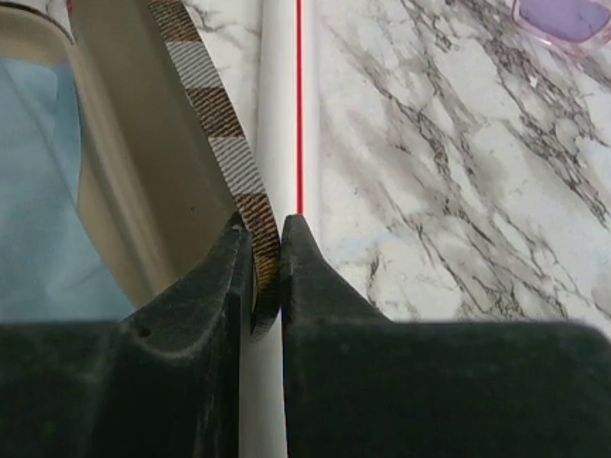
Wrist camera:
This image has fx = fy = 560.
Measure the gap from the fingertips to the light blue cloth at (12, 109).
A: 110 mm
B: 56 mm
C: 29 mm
A
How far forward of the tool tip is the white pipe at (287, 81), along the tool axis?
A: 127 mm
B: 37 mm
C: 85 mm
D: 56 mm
C
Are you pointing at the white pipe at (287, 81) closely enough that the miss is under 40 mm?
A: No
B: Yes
B
